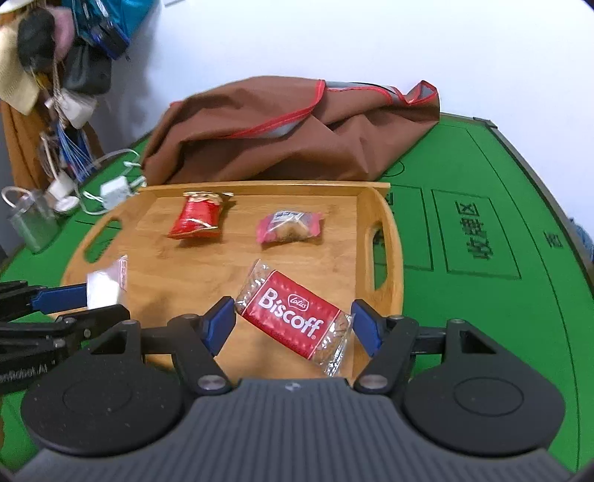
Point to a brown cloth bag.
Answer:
[290,129]

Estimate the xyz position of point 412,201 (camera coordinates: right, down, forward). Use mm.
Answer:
(158, -47, 339)

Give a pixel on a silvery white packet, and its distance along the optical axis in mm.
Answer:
[105,281], 170 mm

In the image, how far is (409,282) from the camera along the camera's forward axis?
244 mm

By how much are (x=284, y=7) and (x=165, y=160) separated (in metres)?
0.554

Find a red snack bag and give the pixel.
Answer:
[197, 218]

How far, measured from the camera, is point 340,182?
0.335 m

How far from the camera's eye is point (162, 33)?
25.52 inches

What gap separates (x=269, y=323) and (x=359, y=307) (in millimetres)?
46

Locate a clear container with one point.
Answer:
[29,222]

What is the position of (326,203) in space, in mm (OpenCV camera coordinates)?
(41, -40, 332)

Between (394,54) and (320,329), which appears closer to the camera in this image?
(320,329)

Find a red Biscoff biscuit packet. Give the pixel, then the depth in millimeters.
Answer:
(293, 315), 135 millimeters

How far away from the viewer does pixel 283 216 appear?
0.279m

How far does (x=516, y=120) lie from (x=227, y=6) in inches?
34.73

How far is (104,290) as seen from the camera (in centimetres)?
16.6

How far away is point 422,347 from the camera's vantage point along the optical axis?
8.2cm

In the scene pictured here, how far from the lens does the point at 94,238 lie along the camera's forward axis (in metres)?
0.294

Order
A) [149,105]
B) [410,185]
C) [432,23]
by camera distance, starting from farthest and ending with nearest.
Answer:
[149,105], [432,23], [410,185]

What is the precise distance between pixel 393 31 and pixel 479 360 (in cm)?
74.7

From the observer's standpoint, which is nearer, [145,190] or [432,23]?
[145,190]

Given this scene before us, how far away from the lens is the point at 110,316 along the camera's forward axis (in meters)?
0.144

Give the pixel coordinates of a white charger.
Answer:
[113, 190]
